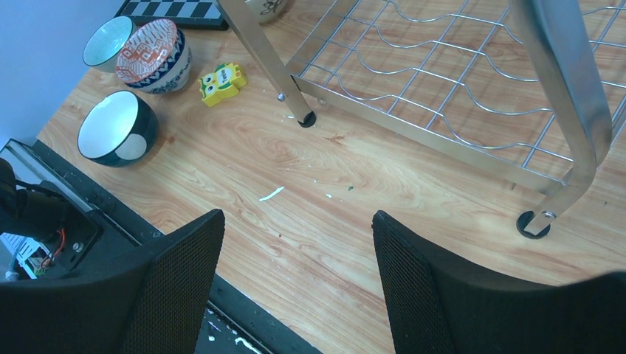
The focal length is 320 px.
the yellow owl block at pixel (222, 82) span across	0.069 m
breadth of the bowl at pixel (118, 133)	0.106 m
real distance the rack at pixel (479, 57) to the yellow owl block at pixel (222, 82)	0.335 m
